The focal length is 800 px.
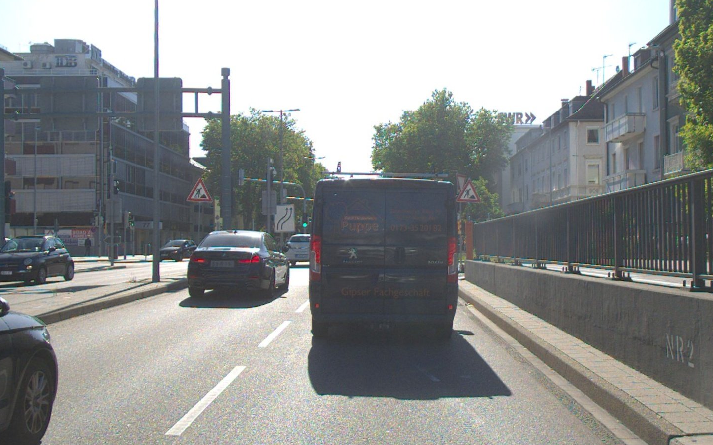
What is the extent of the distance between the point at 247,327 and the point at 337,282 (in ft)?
8.38

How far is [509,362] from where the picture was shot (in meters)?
9.27

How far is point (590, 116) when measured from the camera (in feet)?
232

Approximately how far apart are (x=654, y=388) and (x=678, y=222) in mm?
1654

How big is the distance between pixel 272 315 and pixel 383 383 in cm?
665

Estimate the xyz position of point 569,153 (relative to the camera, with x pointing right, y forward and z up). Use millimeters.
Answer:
(19107, 70982, 5871)

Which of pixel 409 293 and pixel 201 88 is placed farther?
pixel 201 88

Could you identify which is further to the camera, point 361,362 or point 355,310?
point 355,310

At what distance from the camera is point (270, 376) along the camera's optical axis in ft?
27.6

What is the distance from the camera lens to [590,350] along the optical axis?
903cm

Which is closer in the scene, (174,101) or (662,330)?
(662,330)

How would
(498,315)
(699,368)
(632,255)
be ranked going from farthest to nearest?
(498,315)
(632,255)
(699,368)

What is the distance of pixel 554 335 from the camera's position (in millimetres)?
10476

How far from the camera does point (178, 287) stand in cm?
2051

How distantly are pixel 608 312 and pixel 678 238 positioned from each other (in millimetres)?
1433

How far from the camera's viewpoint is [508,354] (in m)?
9.86

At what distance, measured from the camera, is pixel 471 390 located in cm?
765

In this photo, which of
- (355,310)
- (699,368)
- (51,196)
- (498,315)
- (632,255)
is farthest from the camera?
(51,196)

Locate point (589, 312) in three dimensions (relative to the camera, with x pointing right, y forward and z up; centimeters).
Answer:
(284, 964, -105)

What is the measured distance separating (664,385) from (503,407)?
1446 mm

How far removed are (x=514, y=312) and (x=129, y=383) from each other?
726 centimetres

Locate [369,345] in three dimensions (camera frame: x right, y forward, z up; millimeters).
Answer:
(180, 10808, -1576)

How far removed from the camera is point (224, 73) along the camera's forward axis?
31.1 metres
